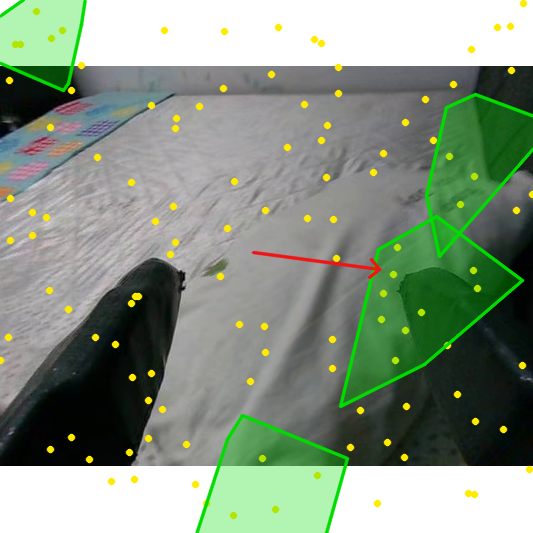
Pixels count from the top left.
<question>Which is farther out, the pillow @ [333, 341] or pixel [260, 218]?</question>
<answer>Pixel [260, 218].</answer>
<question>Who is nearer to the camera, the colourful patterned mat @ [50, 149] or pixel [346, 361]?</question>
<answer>Pixel [346, 361].</answer>
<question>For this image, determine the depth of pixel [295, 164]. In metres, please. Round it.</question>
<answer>About 0.89 meters.</answer>
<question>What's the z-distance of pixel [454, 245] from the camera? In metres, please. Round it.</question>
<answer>About 0.38 meters.</answer>
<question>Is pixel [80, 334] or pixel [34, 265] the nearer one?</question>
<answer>Pixel [80, 334].</answer>
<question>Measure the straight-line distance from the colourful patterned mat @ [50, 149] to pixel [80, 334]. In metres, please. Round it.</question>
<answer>About 1.45 meters.</answer>
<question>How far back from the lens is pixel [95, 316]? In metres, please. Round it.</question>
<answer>About 0.07 meters.</answer>
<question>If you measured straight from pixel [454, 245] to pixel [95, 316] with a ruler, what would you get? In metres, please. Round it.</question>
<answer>About 0.40 meters.</answer>
